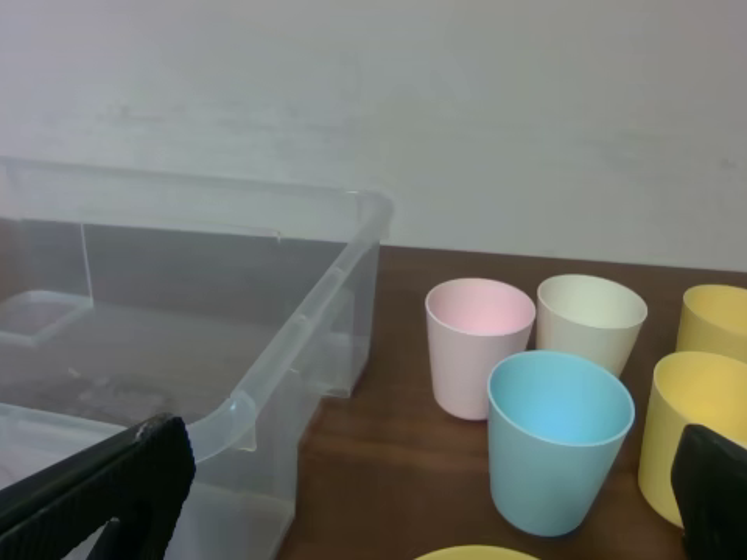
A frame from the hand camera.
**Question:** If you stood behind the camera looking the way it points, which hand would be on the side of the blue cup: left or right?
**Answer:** Right.

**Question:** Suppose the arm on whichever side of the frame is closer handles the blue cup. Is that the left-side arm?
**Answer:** No.

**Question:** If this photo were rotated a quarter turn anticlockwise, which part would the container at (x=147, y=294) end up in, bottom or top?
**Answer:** Bottom.

